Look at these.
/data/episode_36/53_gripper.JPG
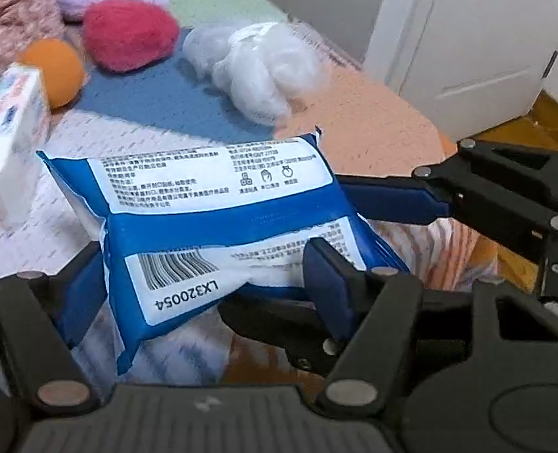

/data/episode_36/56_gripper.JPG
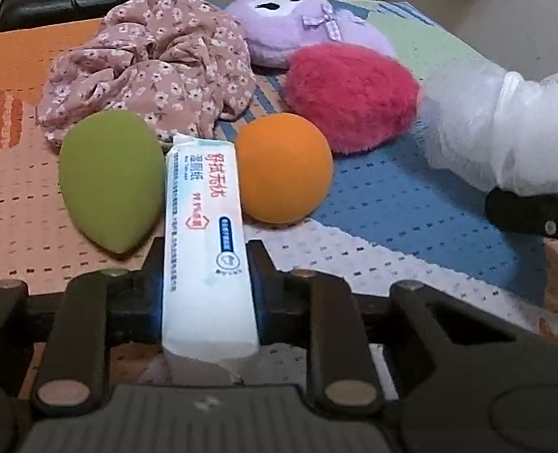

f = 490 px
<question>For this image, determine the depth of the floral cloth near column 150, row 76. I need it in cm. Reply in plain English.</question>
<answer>The floral cloth near column 150, row 76 sits 19.5cm from the camera.</answer>
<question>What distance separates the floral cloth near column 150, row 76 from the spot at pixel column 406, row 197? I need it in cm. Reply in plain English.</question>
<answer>The vector from the floral cloth near column 150, row 76 to the spot at pixel column 406, row 197 has a length of 12.2cm.</answer>
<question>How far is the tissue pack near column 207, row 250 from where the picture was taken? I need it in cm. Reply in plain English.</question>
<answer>From the lens, the tissue pack near column 207, row 250 is about 12.5cm away.</answer>
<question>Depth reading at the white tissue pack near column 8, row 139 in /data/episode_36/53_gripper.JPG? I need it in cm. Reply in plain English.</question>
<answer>Looking through the camera, the white tissue pack near column 8, row 139 in /data/episode_36/53_gripper.JPG is about 19.3cm away.</answer>
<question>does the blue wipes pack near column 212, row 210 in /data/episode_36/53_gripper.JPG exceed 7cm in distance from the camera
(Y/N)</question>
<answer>Y</answer>
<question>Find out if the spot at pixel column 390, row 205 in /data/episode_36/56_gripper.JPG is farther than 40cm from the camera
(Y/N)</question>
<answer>N</answer>
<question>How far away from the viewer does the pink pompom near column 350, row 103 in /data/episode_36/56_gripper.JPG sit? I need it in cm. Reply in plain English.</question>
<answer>The distance from the camera to the pink pompom near column 350, row 103 in /data/episode_36/56_gripper.JPG comes out to 20.3cm.</answer>
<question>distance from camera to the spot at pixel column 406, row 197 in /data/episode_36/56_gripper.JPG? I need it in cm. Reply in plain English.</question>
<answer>From where the picture was taken, the spot at pixel column 406, row 197 in /data/episode_36/56_gripper.JPG is about 21.0cm away.</answer>
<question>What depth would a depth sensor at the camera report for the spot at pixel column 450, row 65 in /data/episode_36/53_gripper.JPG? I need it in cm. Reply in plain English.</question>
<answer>The spot at pixel column 450, row 65 in /data/episode_36/53_gripper.JPG lies at roughly 107.8cm from the camera.</answer>
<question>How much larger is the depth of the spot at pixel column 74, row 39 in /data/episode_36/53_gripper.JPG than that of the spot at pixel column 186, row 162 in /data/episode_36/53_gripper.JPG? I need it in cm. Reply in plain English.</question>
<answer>The extra depth of the spot at pixel column 74, row 39 in /data/episode_36/53_gripper.JPG over the spot at pixel column 186, row 162 in /data/episode_36/53_gripper.JPG is 15.1cm.</answer>
